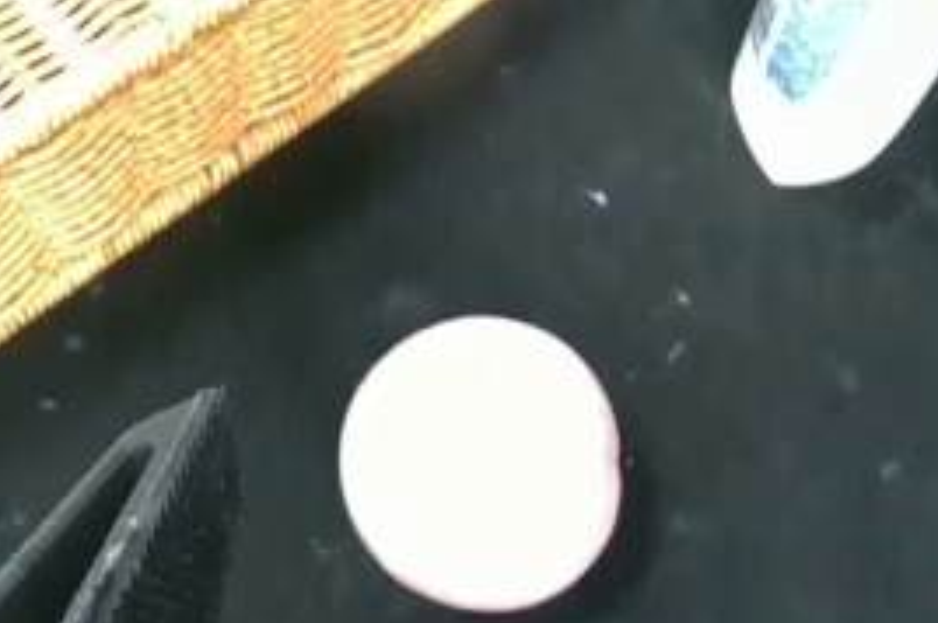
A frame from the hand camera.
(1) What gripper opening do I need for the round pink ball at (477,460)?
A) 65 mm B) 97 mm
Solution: A
